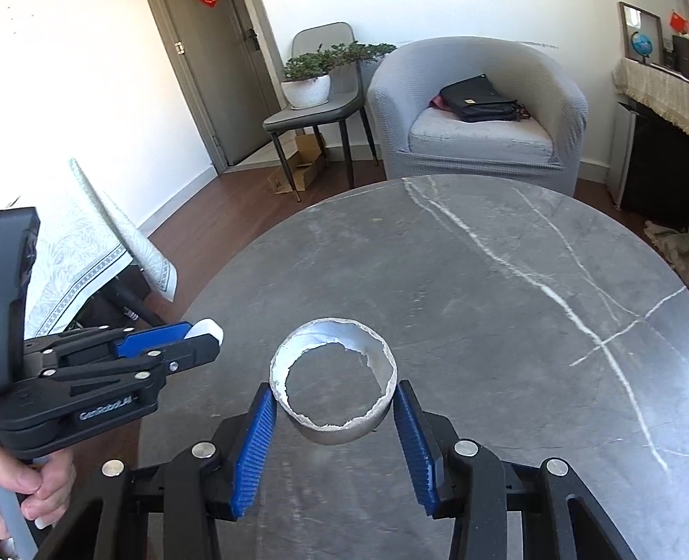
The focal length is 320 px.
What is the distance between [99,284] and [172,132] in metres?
1.783

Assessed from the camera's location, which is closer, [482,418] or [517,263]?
[482,418]

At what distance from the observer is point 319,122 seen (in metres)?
1.186

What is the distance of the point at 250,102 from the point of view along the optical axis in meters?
2.289

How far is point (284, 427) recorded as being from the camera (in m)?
0.175

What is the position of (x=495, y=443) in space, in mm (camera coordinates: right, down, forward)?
(82, 85, 140)

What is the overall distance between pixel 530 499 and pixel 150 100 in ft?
7.842

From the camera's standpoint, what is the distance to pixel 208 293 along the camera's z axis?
0.948 feet

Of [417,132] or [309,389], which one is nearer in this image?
[309,389]

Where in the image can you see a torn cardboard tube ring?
(333, 379)

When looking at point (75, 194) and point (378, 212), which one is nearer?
point (378, 212)

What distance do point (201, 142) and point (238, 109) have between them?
441 mm

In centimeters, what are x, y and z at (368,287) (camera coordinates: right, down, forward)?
(1.9, 0.5, 24.8)

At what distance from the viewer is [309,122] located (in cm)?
119.6

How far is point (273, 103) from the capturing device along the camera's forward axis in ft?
8.183

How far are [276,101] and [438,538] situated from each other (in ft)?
10.003

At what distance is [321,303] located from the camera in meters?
0.246

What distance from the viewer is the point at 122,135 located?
4.863 ft
